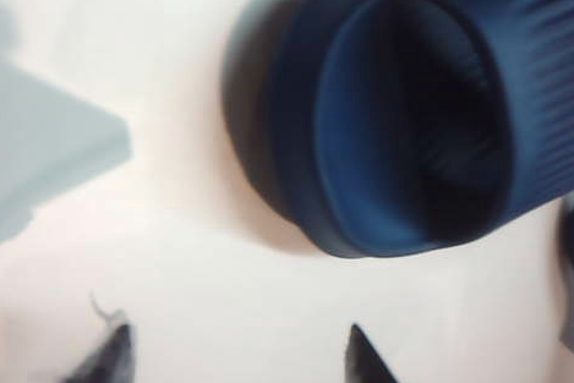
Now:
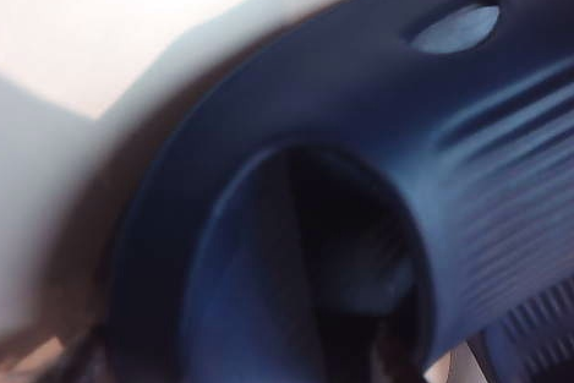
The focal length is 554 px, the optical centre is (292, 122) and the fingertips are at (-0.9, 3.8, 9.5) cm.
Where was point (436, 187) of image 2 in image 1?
[507, 24]
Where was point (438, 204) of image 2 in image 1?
[510, 37]
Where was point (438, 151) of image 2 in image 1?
out of view
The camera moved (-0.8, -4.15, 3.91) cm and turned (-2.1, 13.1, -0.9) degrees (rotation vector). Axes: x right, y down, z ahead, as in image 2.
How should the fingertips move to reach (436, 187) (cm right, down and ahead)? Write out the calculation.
Same point in image 1: (507, 24)
Lens distortion: small
Without the rotation = (507, 24) rotated by (2.1, -13.1, 0.9) degrees = (373, 12)
Disparity in y = 12 - 187 = -175 px
Pixels from centre = 12 - 122 = -110 px
Depth = (focal length * move down - pixels from centre * move ahead) / disparity = (554 * (-4.15) - (-110) * 3.91) / (-175) = (-2299.1 - (-430.1)) / (-175) = -1869 / (-175) = 10.7 cm
Right of the camera = (x - centre x) * depth / focal length = (436 - 292) * 10.7 / 554 = 2.8 cm
Down from the camera = (y - centre y) * depth / focal length = (187 - 122) * 10.7 / 554 = 1.3 cm
Offset = (right, down, depth) - fingertips = (2.8, 1.3, 10.7) - (-0.9, 3.8, 9.5) = (3.7, -2.5, 1.2) cm
Between the fingers? no
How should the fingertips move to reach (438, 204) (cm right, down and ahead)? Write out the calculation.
Same point in image 1: (510, 37)
Lens distortion: small
Without the rotation = (510, 37) rotated by (2.1, -13.1, 0.9) degrees = (376, 24)
Disparity in y = 24 - 204 = -180 px
Pixels from centre = 24 - 122 = -98 px
Depth = (focal length * move down - pixels from centre * move ahead) / disparity = (554 * (-4.15) - (-98) * 3.91) / (-180) = (-2299.1 - (-383.18)) / (-180) = -1915.92 / (-180) = 10.6 cm
Right of the camera = (x - centre x) * depth / focal length = (438 - 292) * 10.6 / 554 = 2.8 cm
Down from the camera = (y - centre y) * depth / focal length = (204 - 122) * 10.6 / 554 = 1.6 cm
Offset = (right, down, depth) - fingertips = (2.8, 1.6, 10.6) - (-0.9, 3.8, 9.5) = (3.7, -2.2, 1.1) cm
Between the fingers? no
